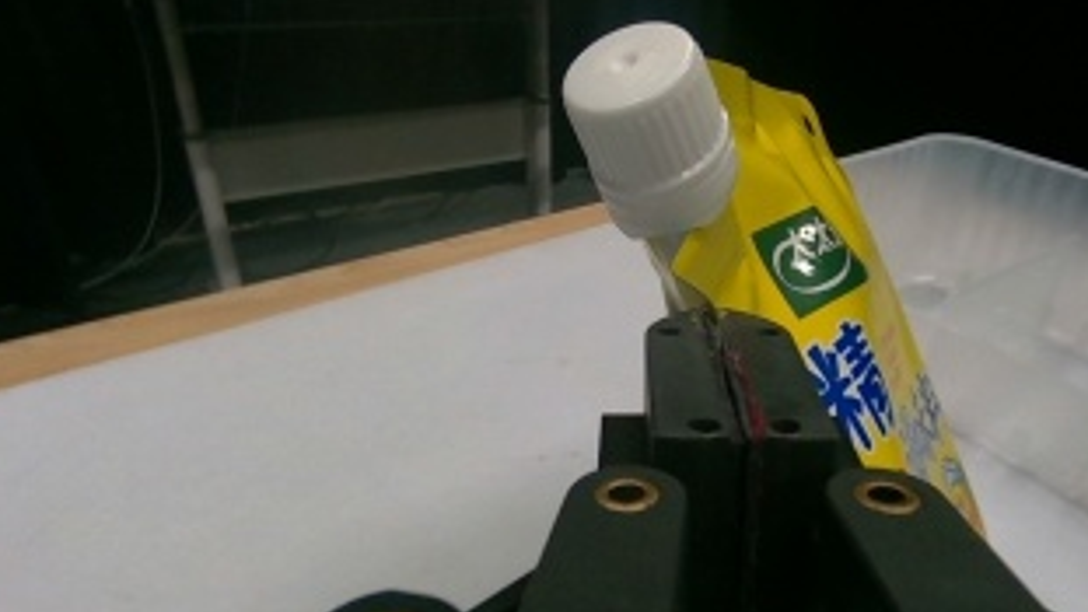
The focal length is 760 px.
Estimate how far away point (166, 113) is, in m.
1.551
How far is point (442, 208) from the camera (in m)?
1.872
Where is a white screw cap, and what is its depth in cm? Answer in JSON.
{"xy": [655, 124], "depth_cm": 11.5}
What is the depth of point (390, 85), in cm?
166.8
